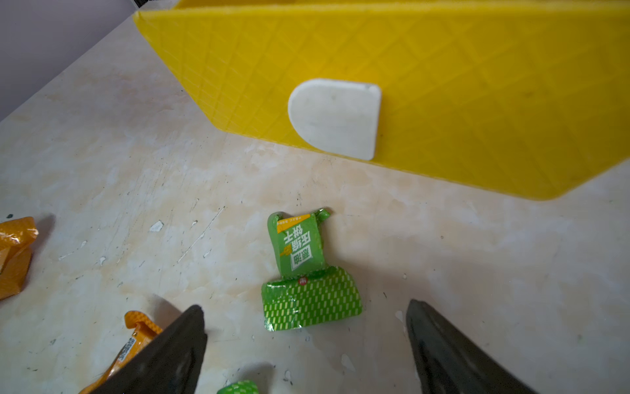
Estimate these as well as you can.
If the end effector travels 3 cm straight along where it's pointed, does it stop short of the green packet near <304, 273>? Return a boolean.
Answer: True
If the end effector travels 1 cm straight along where it's pointed, does it stop short of the orange packet near <138, 332>? Return a boolean.
Answer: True
Sideways move to line up with the green packet near <304, 273>, please. Use centimeters.
Answer: Left: 0.3 cm.
